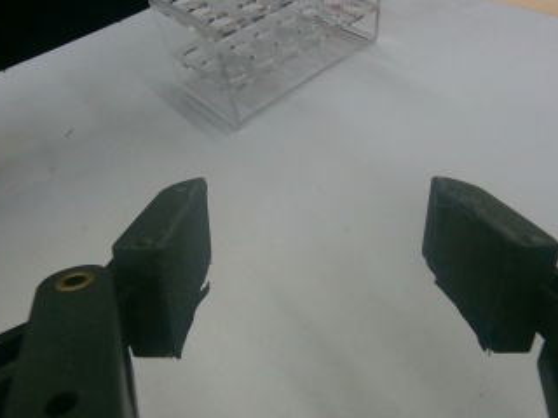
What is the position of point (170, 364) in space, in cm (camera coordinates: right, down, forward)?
(-5.1, 7.3, 17.8)

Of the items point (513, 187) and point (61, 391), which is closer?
point (61, 391)

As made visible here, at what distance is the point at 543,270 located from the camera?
0.070 m

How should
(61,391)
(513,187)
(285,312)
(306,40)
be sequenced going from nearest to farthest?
(61,391), (285,312), (513,187), (306,40)

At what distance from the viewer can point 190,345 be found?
0.597 feet

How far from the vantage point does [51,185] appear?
0.267 metres

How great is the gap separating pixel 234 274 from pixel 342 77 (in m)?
0.186

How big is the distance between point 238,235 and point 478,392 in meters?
0.138

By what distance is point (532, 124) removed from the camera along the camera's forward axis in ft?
0.789

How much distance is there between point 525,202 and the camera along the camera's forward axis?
204mm

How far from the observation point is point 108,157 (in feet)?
0.908

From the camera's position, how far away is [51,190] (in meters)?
0.263

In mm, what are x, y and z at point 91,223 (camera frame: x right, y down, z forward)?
(-117, 9, 239)

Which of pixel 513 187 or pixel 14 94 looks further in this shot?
pixel 14 94

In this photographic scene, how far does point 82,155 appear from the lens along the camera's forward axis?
0.283m

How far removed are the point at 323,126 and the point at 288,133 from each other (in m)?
0.025

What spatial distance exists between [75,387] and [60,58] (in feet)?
1.383

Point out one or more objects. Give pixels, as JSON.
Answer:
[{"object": "clear rack", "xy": [262, 53]}]
